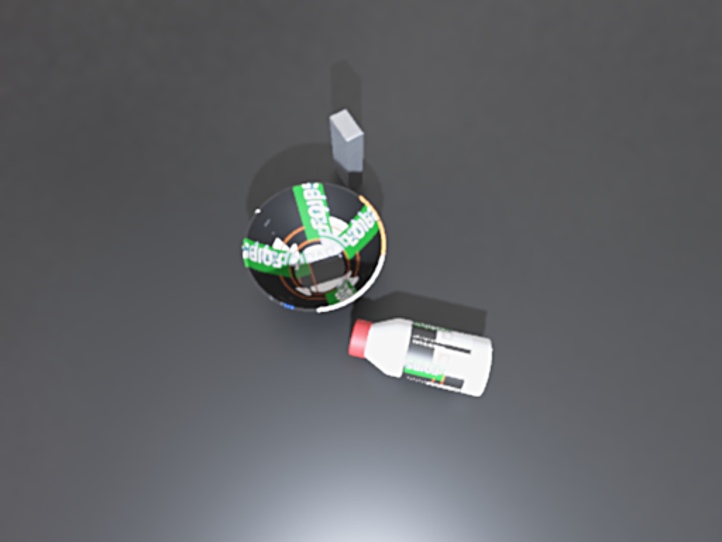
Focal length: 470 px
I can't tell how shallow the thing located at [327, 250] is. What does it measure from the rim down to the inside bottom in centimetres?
5.7
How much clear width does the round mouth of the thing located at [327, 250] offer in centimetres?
11.5
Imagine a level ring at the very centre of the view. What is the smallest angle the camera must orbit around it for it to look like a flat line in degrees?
69
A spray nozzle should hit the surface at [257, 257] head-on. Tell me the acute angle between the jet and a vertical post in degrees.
63
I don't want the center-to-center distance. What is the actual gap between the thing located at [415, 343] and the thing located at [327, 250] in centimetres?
2.0
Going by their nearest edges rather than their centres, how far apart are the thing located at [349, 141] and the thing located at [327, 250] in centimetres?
3.1
